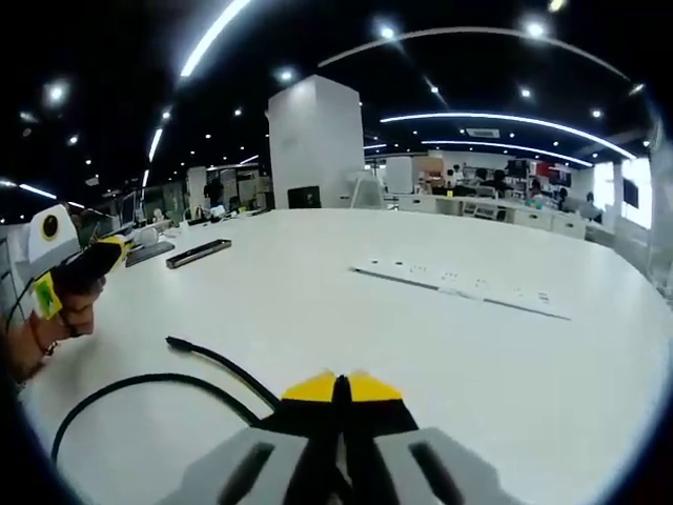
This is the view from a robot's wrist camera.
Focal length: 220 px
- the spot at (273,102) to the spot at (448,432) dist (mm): 3796
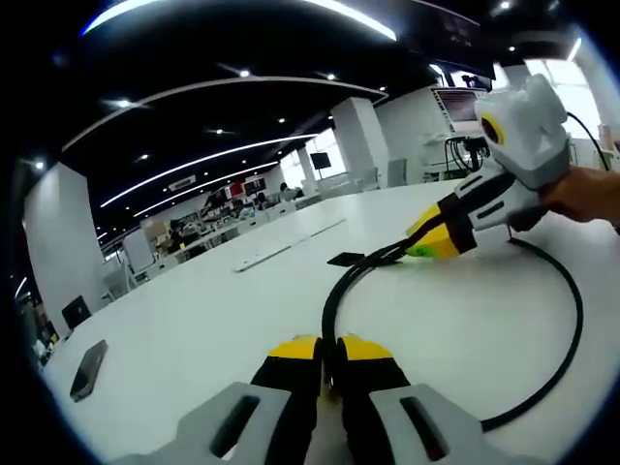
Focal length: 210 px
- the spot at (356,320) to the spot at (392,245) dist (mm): 108
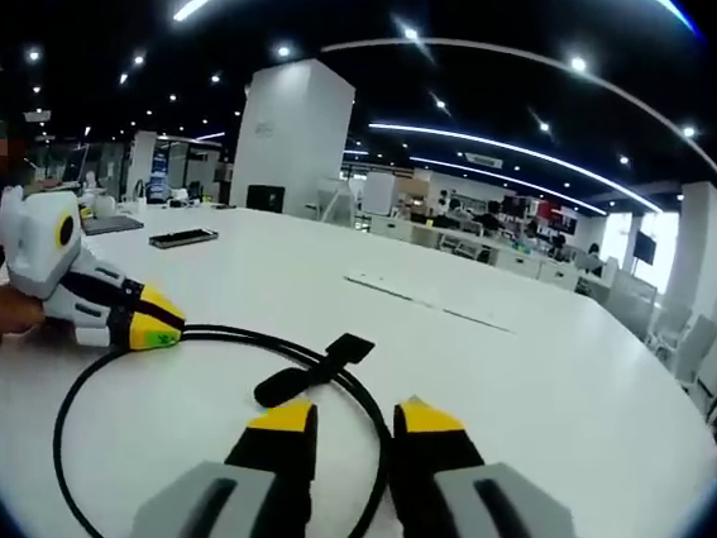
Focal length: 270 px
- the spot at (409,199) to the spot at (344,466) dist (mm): 2940
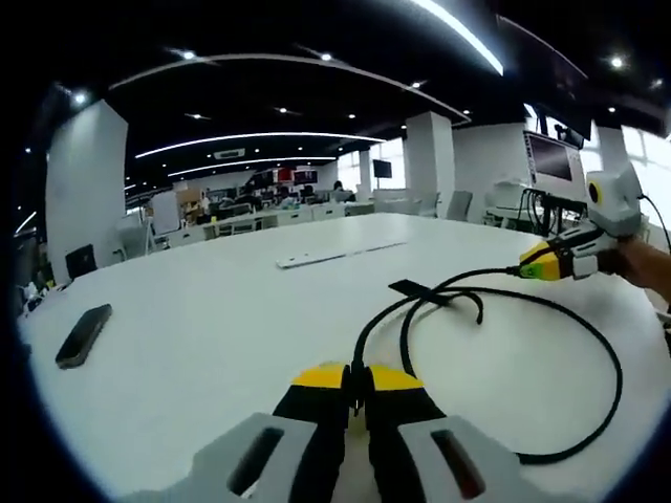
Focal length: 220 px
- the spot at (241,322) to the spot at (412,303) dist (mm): 187
